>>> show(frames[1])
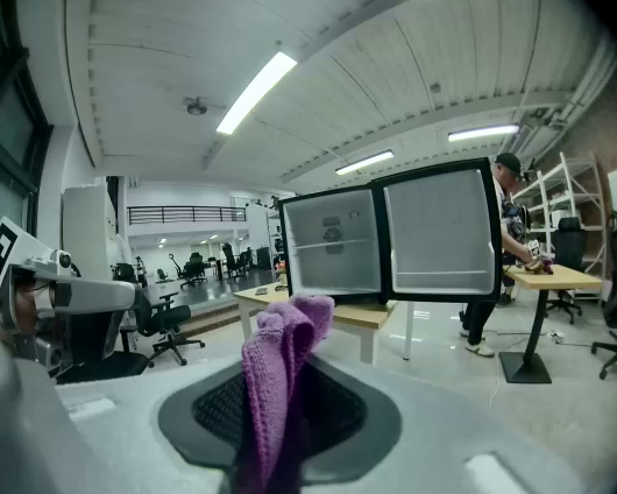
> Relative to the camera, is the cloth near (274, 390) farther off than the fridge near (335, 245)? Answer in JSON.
{"estimate": false}
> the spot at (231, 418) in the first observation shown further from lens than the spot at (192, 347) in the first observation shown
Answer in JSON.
{"estimate": false}
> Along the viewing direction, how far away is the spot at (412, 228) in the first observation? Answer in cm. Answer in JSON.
{"estimate_cm": 57.3}
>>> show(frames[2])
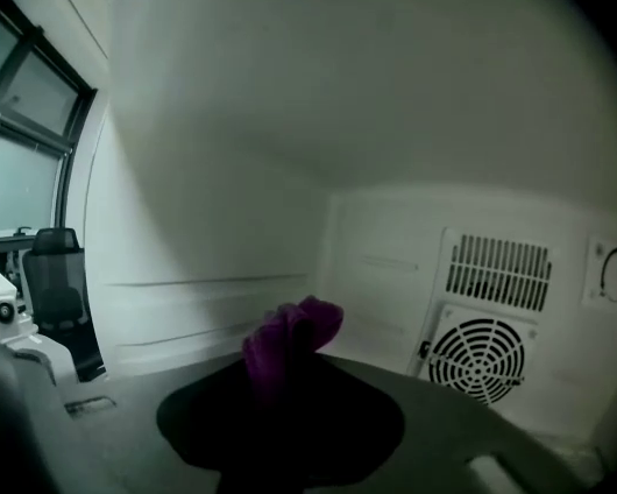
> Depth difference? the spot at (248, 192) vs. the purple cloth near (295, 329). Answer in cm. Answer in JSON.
{"estimate_cm": 3.9}
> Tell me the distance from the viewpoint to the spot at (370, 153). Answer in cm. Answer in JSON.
{"estimate_cm": 11.2}
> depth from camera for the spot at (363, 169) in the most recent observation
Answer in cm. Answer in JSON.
{"estimate_cm": 13.6}
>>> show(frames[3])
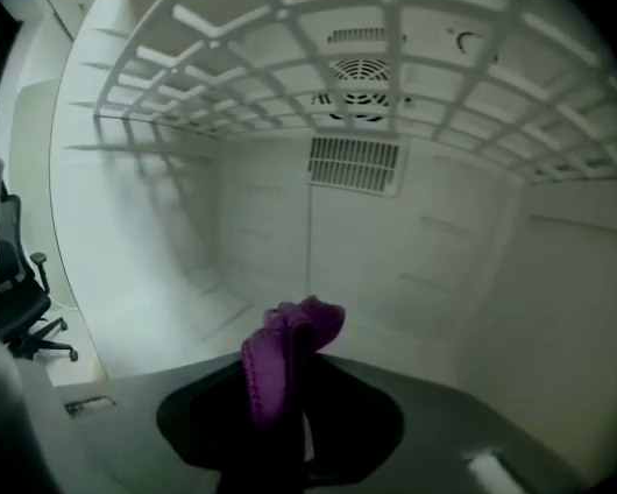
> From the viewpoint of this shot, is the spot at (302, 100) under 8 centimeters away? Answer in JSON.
{"estimate": false}
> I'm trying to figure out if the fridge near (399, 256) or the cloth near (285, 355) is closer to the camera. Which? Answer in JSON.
{"estimate": "cloth"}
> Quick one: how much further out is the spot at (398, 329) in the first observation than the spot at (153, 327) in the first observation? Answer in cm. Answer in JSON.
{"estimate_cm": 59.2}
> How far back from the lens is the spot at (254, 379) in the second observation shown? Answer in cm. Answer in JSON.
{"estimate_cm": 7.1}
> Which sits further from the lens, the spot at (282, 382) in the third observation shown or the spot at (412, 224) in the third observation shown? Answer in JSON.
{"estimate": "spot at (412, 224) in the third observation shown"}
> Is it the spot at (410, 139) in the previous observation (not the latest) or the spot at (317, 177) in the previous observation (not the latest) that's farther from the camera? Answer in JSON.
{"estimate": "spot at (317, 177) in the previous observation (not the latest)"}
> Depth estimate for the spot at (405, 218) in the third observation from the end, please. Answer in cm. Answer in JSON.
{"estimate_cm": 58.5}
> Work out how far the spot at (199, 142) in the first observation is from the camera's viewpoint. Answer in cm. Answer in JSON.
{"estimate_cm": 221.7}
